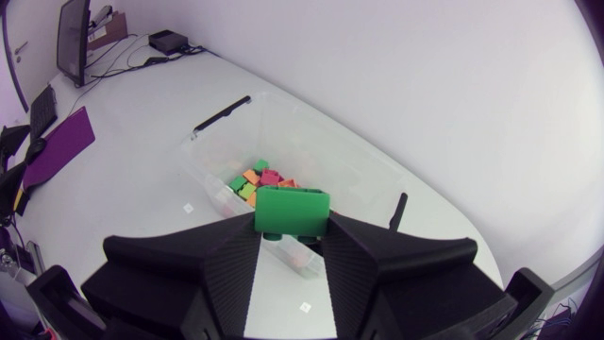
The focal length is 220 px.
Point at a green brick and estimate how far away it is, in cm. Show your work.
Pixel: (293, 208)
Endpoints: (256, 208), (328, 214)
Span in pixels = √((328 - 256)² + (214 - 208)²) = 72 px
Real span ≈ 3.0 cm
Distance = focal length × real span / span in pixels = 220 × 3.0 / 72 = 9.2 cm
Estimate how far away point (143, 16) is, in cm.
97.6
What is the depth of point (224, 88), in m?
0.635
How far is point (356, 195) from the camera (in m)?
0.354
